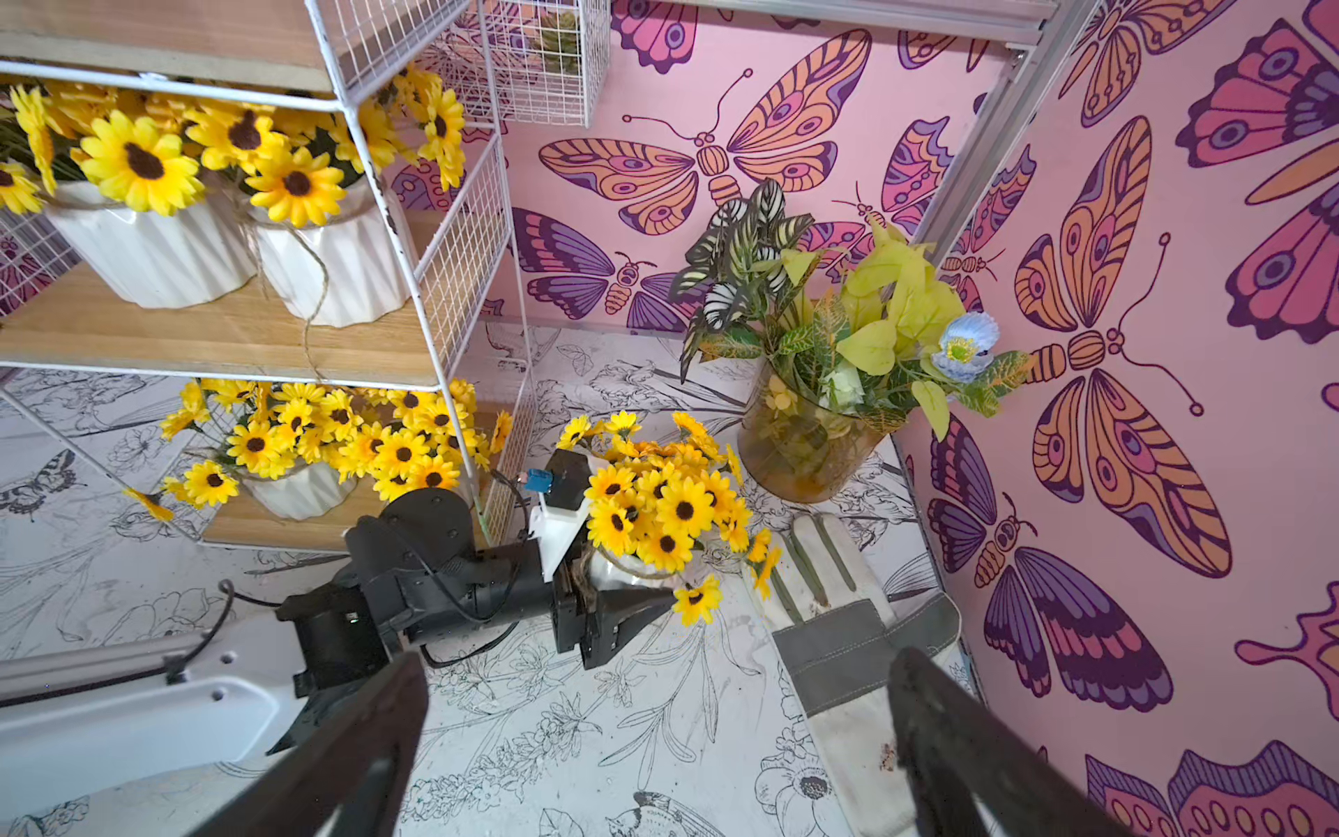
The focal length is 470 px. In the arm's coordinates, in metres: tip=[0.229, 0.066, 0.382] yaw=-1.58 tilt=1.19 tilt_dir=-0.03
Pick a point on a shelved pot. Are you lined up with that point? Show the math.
Shelved pot: pixel (169, 263)
Going straight down, the gripper lands at: (638, 811)
Gap right in the image ≈ -0.315 m
Gap up in the image ≈ 0.240 m
Image right, in the arm's axes = (cos(yaw), sin(yaw)) = (cos(-1.58), sin(-1.58)) = (-0.009, -1.000)
Image up, in the arm's axes = (-sin(yaw), cos(yaw)) = (1.000, -0.009)
Move = gap right * image right + gap up * image up = -0.315 * (-0.009, -1.000) + 0.240 * (1.000, -0.009) = (0.243, 0.313) m
New position = tip + move = (0.229, 0.066) + (0.243, 0.313) = (0.472, 0.379) m
Distance to move = sqrt(0.243^2 + 0.313^2) = 0.396 m
Lined up (within 0.02 m)? 0.396 >= 0.02, so no
